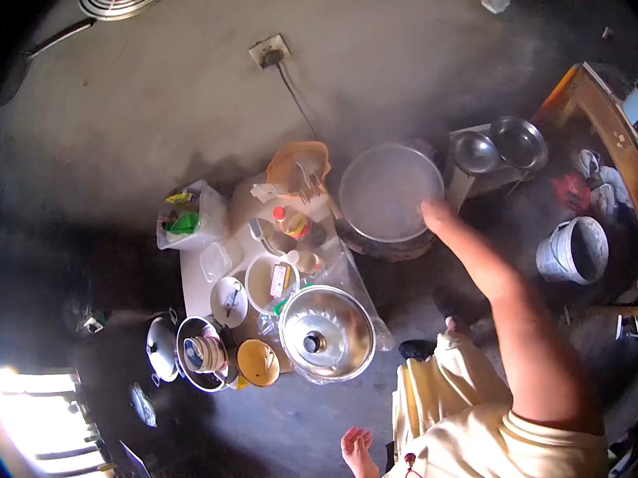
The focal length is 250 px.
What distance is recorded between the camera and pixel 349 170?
0.803 meters

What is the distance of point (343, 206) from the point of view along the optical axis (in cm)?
82.4

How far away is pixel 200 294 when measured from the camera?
3.162 ft

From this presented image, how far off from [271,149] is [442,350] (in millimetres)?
933

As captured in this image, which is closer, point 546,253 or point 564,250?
point 564,250

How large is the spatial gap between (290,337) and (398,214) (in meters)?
0.521

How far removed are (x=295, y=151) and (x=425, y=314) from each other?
3.154 ft

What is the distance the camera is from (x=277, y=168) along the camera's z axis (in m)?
0.848

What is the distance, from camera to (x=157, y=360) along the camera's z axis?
3.335ft

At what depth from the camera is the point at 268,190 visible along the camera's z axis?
2.606 ft

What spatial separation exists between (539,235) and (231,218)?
65.66 inches

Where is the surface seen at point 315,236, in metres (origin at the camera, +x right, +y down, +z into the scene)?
(-0.010, -0.008, 0.794)

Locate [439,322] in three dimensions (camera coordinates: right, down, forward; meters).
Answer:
(0.577, 0.406, 1.037)

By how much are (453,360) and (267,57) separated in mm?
979

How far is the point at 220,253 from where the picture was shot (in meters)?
0.940

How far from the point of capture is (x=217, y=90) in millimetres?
684

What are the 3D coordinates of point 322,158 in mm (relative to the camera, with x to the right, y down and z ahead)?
(8, -273, 798)

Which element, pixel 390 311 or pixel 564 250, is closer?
pixel 564 250

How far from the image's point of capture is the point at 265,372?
2.629 ft

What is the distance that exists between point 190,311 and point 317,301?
28.71 inches
